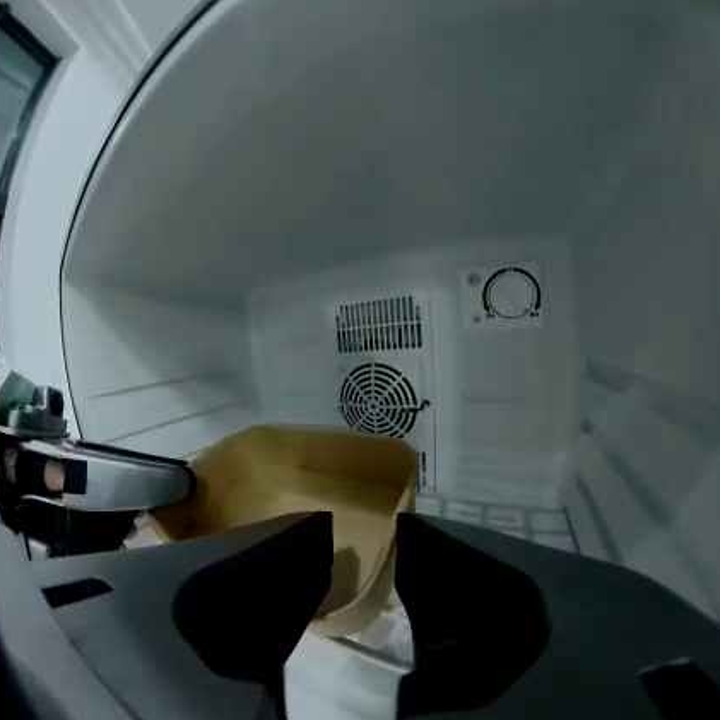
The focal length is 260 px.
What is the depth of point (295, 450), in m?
0.179
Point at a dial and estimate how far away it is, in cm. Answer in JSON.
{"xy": [512, 295], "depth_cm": 18.2}
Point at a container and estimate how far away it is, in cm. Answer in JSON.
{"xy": [303, 474], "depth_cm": 17.6}
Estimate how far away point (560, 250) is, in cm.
15.3
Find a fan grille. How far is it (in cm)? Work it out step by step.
Position in the image: (378, 399)
Edges: (344, 377), (413, 425)
Size in pixels = sqrt((413 - 344)^2 + (425 - 377)^2) = 84 px
Actual size: about 8.2 cm
Distance = focal length * actual size / size in pixels = 260 * 8.2 / 84 = 25.4 cm
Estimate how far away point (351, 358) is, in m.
0.259
